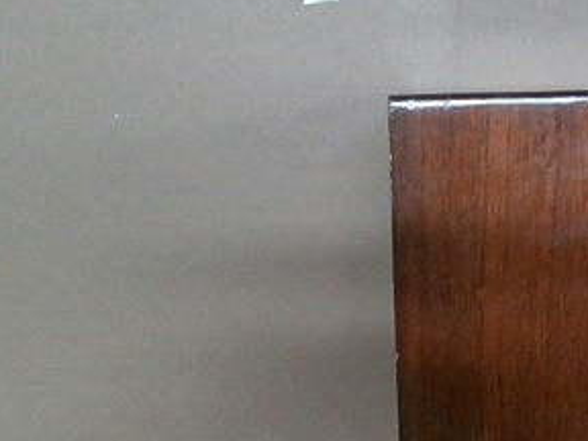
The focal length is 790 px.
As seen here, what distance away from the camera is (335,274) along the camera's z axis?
0.56 m

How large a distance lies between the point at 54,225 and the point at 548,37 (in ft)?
1.19

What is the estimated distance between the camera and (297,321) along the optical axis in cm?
56.7

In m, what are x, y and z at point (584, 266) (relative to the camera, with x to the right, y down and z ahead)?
(0.123, 0.020, 0.324)

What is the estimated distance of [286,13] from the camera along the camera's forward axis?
1.741 feet

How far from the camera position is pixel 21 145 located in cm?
57.8

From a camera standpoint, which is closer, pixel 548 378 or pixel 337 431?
pixel 548 378

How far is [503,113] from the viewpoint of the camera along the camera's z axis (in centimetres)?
31.9

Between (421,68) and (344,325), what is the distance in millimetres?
186

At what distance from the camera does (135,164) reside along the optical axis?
0.57 meters

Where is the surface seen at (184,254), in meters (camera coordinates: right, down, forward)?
(-0.073, 0.022, 0.572)

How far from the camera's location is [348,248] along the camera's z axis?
551 mm

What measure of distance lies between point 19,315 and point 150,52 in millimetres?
207

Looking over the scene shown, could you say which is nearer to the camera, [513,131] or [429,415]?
[513,131]

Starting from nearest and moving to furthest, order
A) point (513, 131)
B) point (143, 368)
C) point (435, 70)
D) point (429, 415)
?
1. point (513, 131)
2. point (429, 415)
3. point (435, 70)
4. point (143, 368)

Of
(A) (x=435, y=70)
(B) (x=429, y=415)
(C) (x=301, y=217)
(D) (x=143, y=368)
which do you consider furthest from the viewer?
(D) (x=143, y=368)

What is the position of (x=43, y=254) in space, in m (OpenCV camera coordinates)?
(-0.169, 0.022, 0.589)

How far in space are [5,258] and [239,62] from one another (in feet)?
0.70

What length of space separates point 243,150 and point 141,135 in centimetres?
7.0

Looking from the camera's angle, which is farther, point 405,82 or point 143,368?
point 143,368

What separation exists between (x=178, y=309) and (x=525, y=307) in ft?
1.00

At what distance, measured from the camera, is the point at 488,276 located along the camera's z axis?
0.33 metres

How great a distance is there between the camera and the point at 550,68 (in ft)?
1.66
